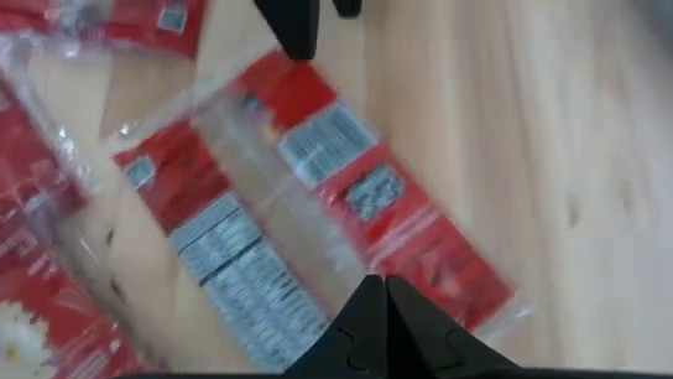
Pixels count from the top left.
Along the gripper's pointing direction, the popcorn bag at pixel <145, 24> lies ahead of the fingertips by 13.4 cm.
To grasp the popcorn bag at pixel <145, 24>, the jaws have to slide left.
